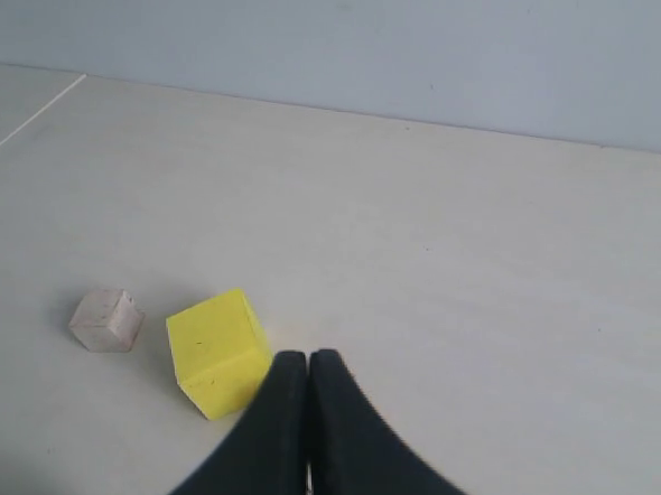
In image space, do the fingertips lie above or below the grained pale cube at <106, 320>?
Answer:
below
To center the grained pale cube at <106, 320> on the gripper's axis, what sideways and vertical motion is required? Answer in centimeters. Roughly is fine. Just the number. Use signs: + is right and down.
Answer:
(-16, 15)
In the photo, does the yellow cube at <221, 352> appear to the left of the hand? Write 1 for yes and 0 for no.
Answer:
1
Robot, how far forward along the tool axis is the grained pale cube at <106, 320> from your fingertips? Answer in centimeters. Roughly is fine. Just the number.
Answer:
31
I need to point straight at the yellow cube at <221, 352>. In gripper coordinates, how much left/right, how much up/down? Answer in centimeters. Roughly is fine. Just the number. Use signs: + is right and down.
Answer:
(-5, 13)
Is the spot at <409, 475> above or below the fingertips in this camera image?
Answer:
below
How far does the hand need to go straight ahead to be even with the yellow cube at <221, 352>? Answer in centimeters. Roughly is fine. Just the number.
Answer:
23
